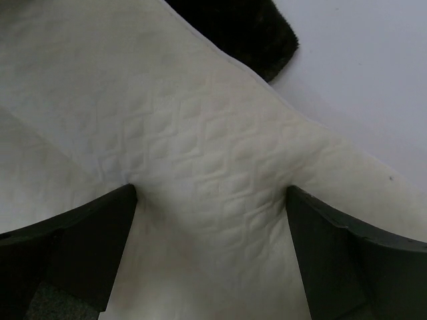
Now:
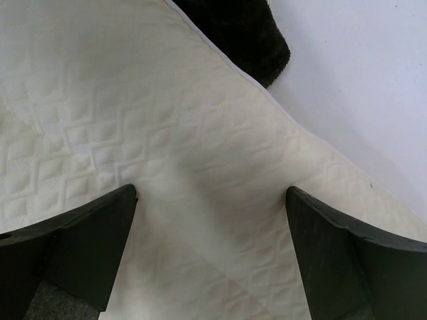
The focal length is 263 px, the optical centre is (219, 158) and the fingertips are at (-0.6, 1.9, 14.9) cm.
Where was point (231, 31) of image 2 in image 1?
[222, 19]
